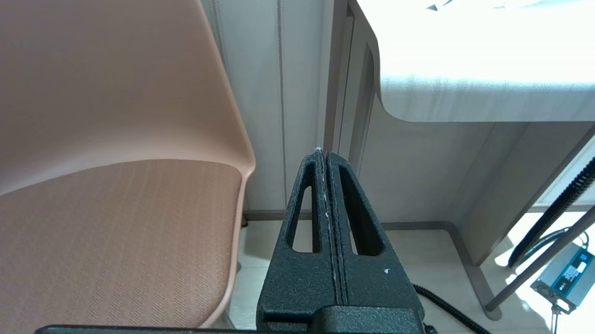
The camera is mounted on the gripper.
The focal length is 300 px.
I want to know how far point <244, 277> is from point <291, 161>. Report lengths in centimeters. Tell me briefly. Straight-line distance, point <244, 277> to point <291, 161>: 38.7 centimetres.
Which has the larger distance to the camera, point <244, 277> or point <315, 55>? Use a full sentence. Of point <244, 277> and point <315, 55>, the one farther from the camera is point <244, 277>.
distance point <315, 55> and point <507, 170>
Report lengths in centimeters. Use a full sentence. distance from point <315, 55> to point <507, 170> is roughly 54.6 centimetres
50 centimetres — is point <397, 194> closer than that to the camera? No.
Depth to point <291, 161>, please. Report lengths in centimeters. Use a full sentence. In this image, the depth of point <291, 161> is roughly 87.0 centimetres.
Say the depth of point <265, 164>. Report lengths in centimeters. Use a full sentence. From the look of it, point <265, 164> is 88.1 centimetres from the camera.
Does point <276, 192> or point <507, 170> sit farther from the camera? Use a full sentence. Of point <276, 192> and point <507, 170>, the one with the larger depth is point <276, 192>.
